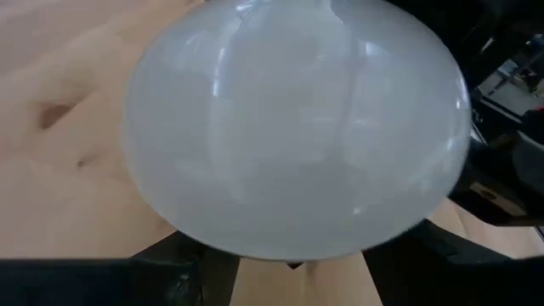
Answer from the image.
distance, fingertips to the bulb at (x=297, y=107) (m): 0.05
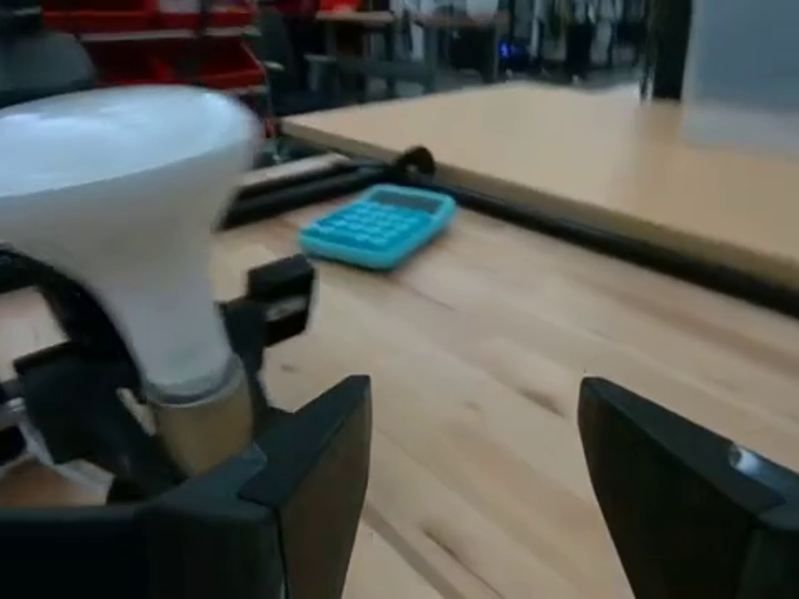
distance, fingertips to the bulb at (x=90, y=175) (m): 0.12
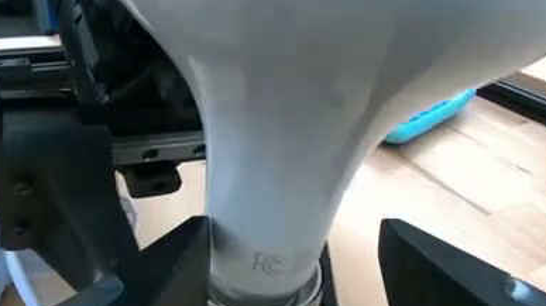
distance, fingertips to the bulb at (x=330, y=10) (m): 0.06
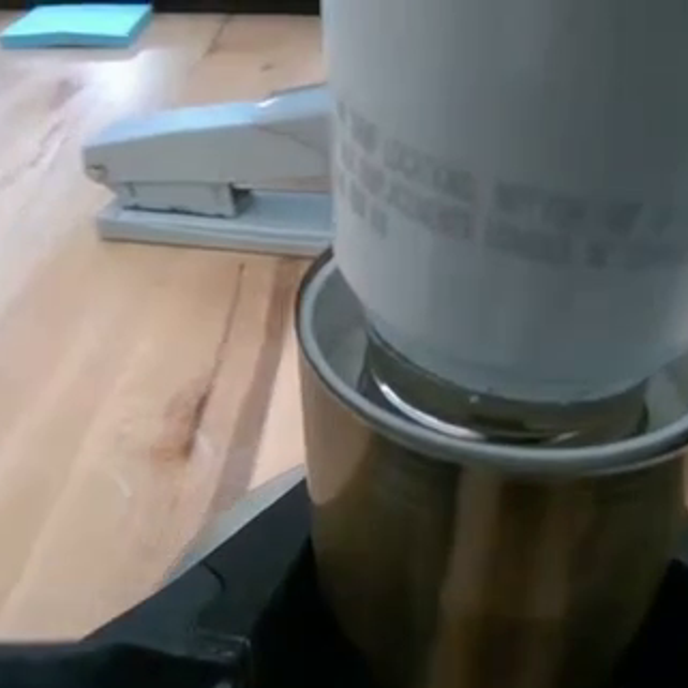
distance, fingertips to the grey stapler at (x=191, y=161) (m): 0.16
